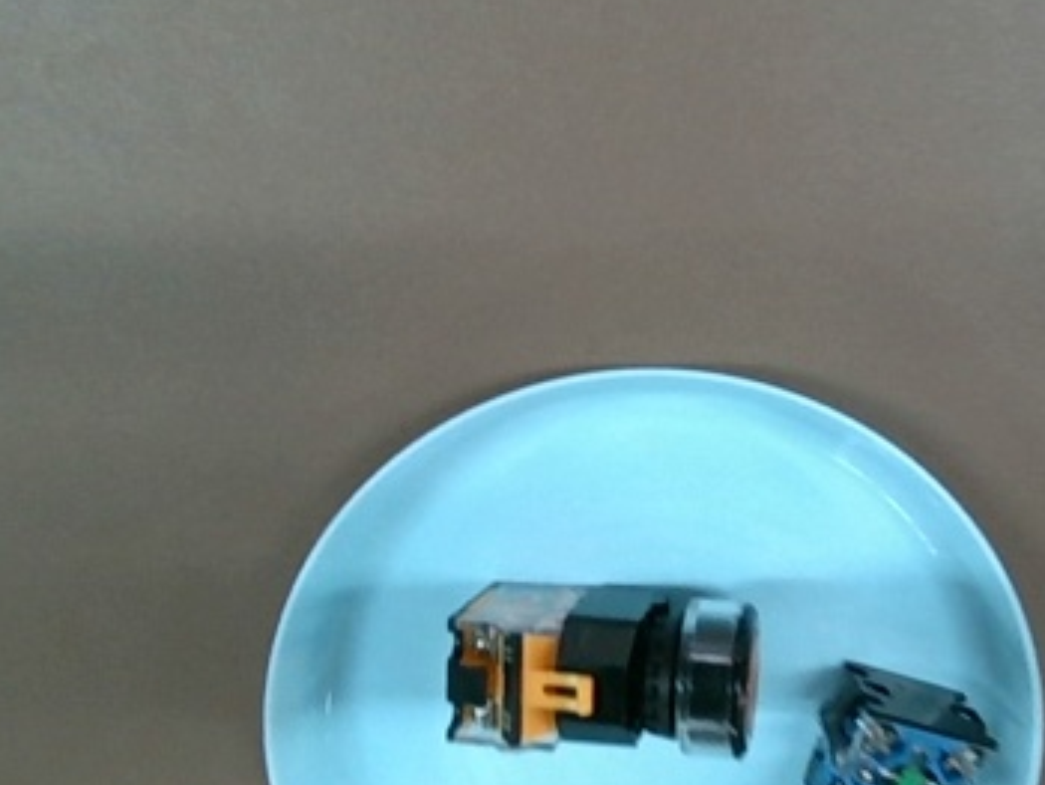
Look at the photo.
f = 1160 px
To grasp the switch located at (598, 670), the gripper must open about 3.6 cm.
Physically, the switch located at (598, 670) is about 6.7 cm in length.
